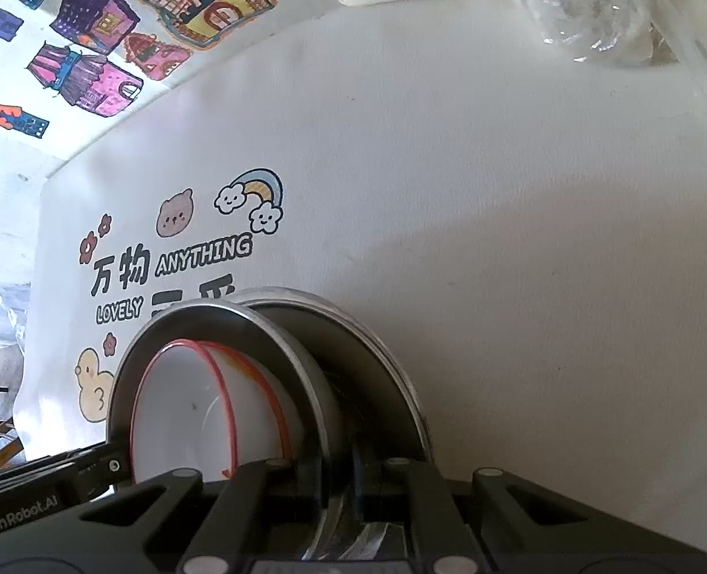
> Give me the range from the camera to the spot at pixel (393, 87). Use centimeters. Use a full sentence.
The estimated depth of the spot at pixel (393, 87) from the camera is 22 cm.
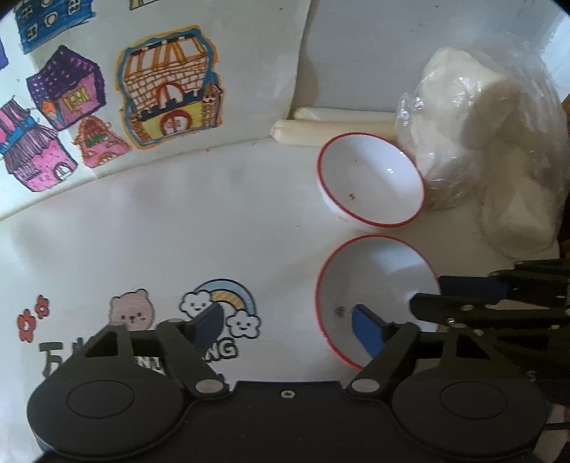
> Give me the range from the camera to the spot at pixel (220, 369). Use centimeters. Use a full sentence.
The estimated depth of the spot at pixel (220, 369) from the camera is 16 cm.
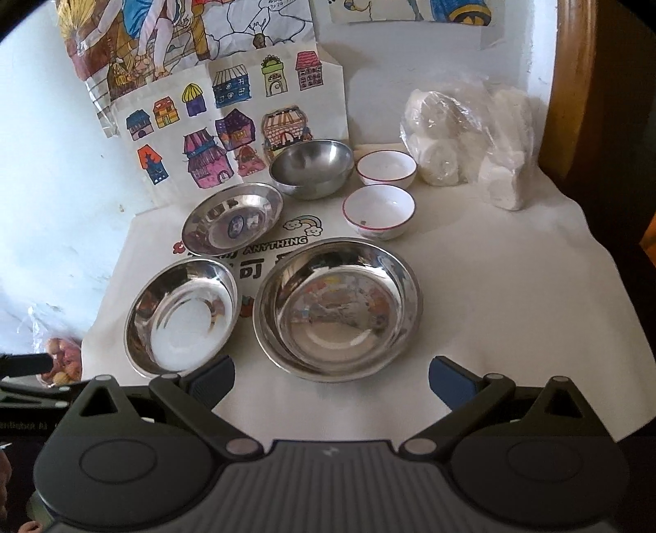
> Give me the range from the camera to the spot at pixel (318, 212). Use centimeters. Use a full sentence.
The estimated depth of the spot at pixel (318, 212) from the camera is 42 cm.
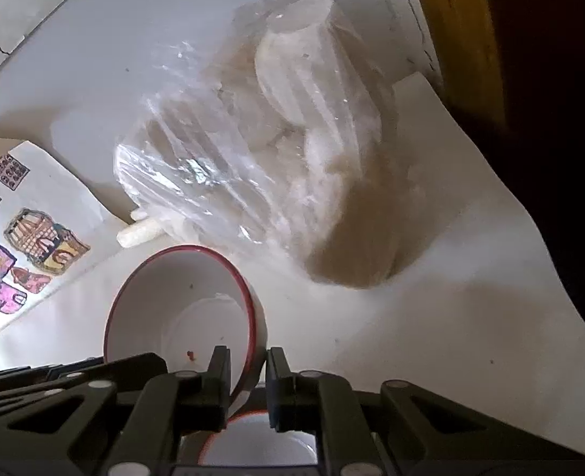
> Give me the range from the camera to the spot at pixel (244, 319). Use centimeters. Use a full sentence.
The estimated depth of the spot at pixel (244, 319) from the camera is 17 cm.
